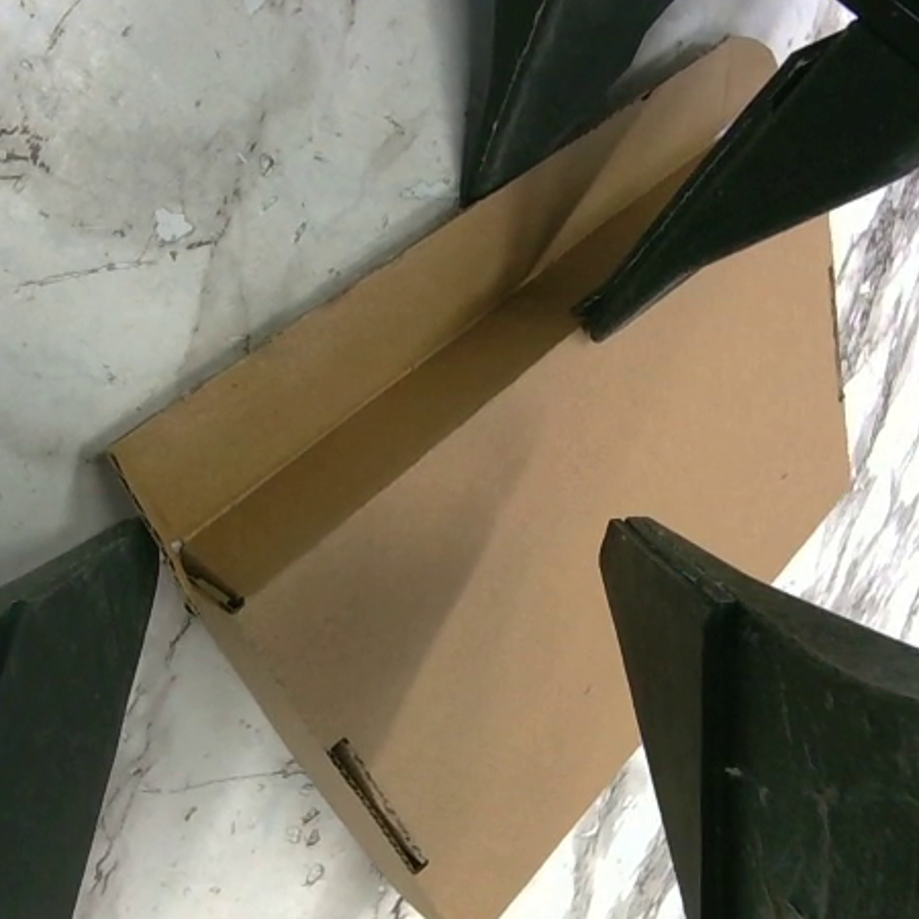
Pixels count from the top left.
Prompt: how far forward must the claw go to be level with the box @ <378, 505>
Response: 0.2 inches

